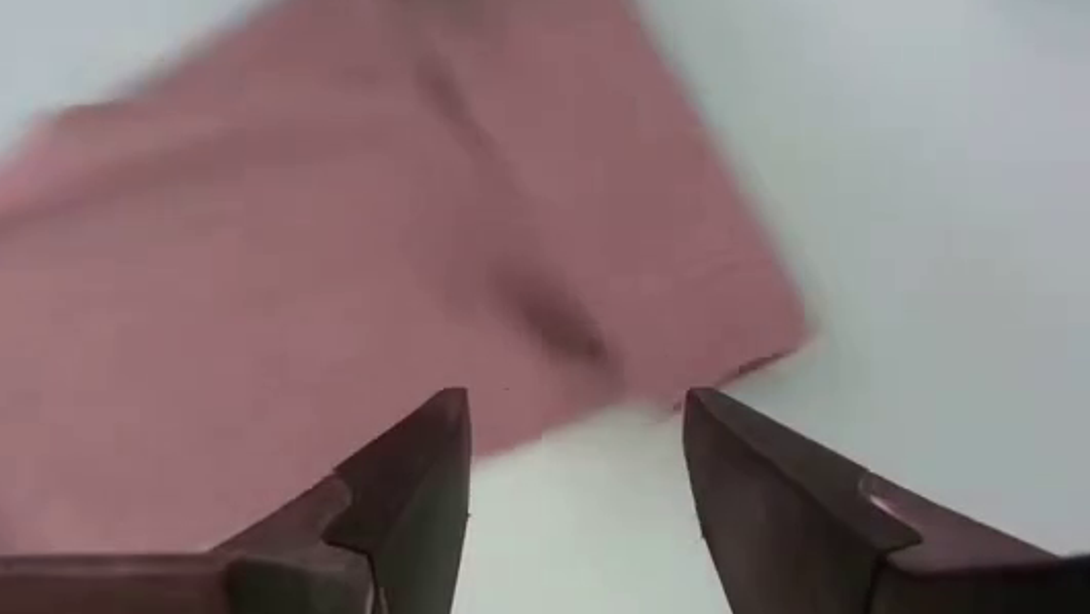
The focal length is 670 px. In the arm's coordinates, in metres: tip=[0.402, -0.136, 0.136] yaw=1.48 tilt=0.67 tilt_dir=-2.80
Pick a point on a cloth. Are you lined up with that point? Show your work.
Cloth: at (401, 206)
Spot straight below the gripper: (664, 447)
Error right in the image ≈ -0.096 m
Error up in the image ≈ 0.095 m
Image right, in the arm's axes = (cos(yaw), sin(yaw)) = (cos(1.48), sin(1.48)) = (0.091, 0.996)
Image up, in the arm's axes = (-sin(yaw), cos(yaw)) = (-0.996, 0.091)
Move = error right × image right + error up × image up = -0.096 × (0.091, 0.996) + 0.095 × (-0.996, 0.091) = (-0.103, -0.087) m
Target = tip + move = (0.402, -0.136) + (-0.103, -0.087) = (0.299, -0.223) m
Distance to move = √((-0.103)² + (-0.087)²) = 0.135 m
Lined up (within 0.02 m)? 0.135 ≥ 0.02, so no
